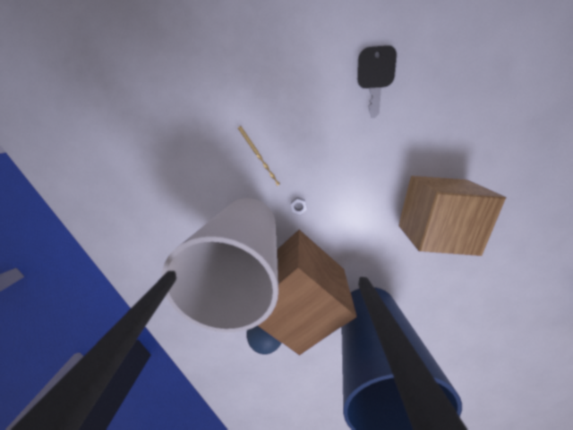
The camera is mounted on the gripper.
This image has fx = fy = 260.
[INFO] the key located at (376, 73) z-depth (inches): 7.3
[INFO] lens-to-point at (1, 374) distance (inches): 62.7
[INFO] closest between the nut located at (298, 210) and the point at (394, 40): point at (394, 40)
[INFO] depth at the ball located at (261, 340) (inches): 9.9
